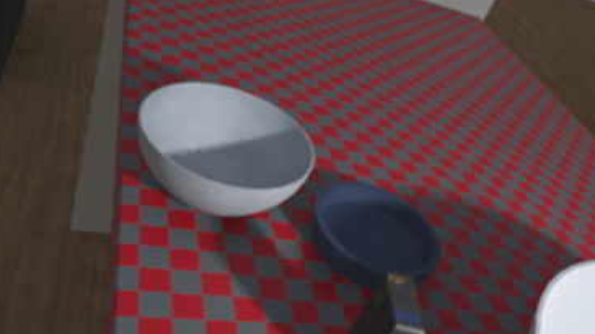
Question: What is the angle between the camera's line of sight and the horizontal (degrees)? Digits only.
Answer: 33

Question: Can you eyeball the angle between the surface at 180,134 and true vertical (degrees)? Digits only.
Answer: 41

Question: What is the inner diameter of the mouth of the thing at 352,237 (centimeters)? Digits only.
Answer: 8.6

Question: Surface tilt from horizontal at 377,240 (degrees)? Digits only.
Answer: 0

